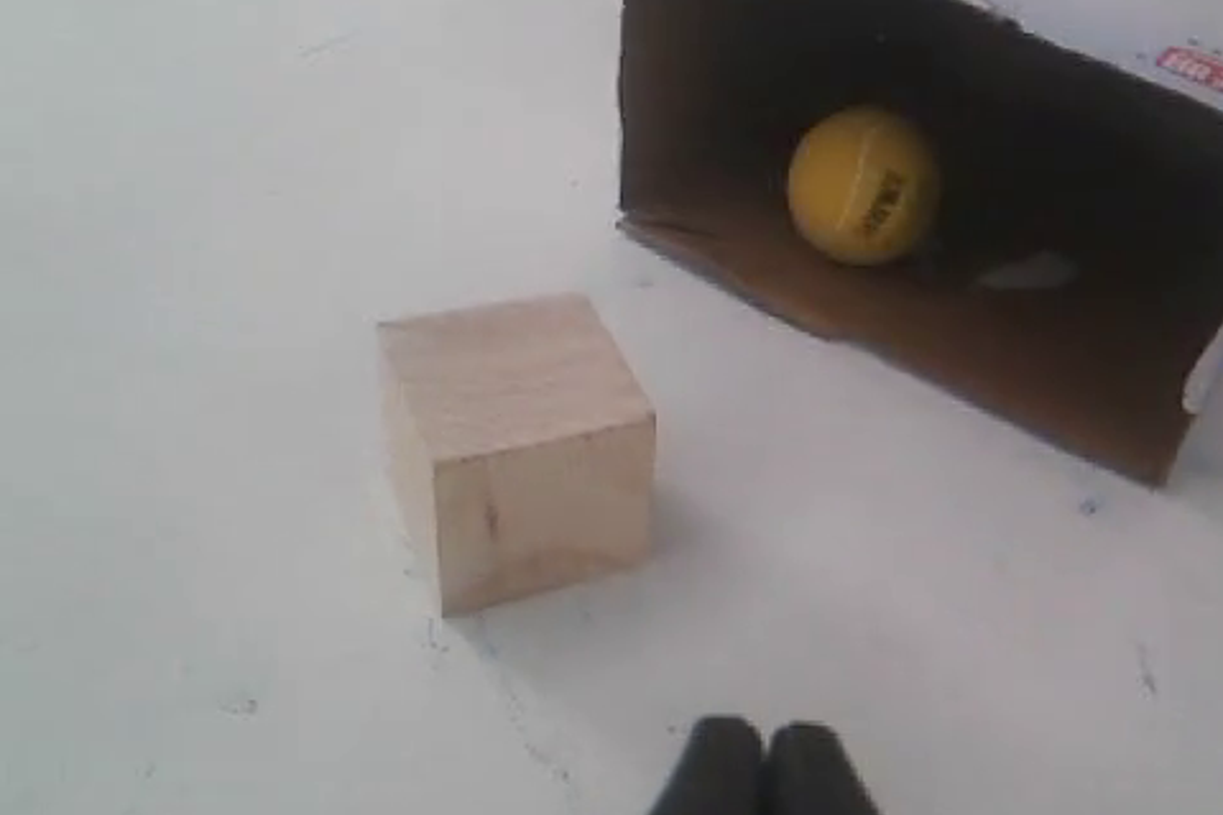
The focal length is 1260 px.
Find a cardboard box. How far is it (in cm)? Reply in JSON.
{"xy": [1129, 90], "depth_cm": 36.3}
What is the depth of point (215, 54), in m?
0.550
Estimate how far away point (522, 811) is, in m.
0.316
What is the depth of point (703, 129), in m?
0.506
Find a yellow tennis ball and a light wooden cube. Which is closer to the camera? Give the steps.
Yellow tennis ball: at (861, 190), depth ≈ 46.7 cm
Light wooden cube: at (517, 410), depth ≈ 33.0 cm
Compare the depths: 33.0 < 46.7
Closer: light wooden cube
